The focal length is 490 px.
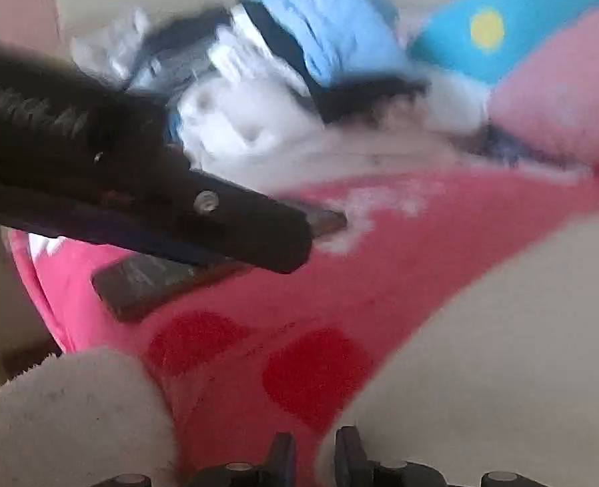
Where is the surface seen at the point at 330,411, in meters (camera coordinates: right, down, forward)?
(0.010, 0.056, 0.160)

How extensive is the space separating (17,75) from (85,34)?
0.942m

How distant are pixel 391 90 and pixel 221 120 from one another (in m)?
0.151

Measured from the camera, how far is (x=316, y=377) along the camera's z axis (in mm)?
179

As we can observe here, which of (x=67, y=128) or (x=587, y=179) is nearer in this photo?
(x=67, y=128)

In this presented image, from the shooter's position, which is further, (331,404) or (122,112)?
(331,404)

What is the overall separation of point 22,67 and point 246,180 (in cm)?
33.8

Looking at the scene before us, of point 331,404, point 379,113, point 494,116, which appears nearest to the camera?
point 331,404

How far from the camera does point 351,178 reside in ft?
1.391

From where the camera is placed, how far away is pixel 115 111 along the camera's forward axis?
0.270 feet

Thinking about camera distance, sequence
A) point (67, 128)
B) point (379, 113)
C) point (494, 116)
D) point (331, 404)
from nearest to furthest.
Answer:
point (67, 128) → point (331, 404) → point (379, 113) → point (494, 116)

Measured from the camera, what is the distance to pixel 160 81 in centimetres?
54.5

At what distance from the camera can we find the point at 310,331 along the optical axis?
0.670 feet

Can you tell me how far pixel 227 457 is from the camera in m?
0.147

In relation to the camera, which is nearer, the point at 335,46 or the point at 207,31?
the point at 335,46

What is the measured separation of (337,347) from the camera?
193 millimetres

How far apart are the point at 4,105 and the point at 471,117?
0.536 meters

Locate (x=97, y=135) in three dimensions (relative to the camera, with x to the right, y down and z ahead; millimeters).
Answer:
(-35, -20, 81)

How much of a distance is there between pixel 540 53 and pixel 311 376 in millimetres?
456

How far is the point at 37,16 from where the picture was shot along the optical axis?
2.682ft

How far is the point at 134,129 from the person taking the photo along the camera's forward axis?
0.281 feet

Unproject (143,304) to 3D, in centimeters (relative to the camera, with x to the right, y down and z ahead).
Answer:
(-8.0, 2.9, 24.5)

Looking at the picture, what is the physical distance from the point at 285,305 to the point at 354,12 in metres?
0.331
